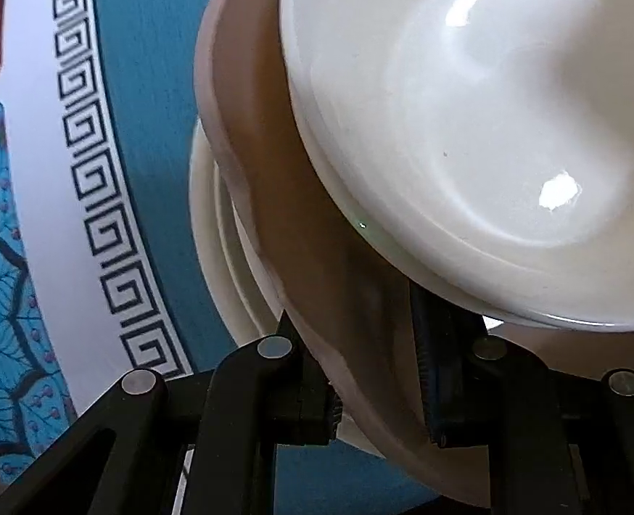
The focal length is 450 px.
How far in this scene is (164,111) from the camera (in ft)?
0.49

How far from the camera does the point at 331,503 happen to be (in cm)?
13.9

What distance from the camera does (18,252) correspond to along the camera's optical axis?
0.15 meters

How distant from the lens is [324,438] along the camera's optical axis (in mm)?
78

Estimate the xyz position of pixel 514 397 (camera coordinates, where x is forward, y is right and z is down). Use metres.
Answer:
(0.068, 0.032, 0.025)

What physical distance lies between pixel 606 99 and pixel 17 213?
0.21 meters

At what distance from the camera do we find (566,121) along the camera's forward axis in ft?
0.34

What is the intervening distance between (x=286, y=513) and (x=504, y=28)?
17.1cm

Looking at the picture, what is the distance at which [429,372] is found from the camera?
0.08 m

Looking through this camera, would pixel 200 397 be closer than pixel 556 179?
Yes

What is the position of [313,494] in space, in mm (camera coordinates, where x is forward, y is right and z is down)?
(139, -4, 83)

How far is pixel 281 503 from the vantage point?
5.48 inches

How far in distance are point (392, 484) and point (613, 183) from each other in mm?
119

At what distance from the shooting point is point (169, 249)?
0.15 metres

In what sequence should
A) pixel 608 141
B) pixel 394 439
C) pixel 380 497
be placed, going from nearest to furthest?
pixel 394 439 < pixel 608 141 < pixel 380 497

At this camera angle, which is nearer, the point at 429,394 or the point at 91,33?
the point at 429,394

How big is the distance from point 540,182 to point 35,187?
0.582ft
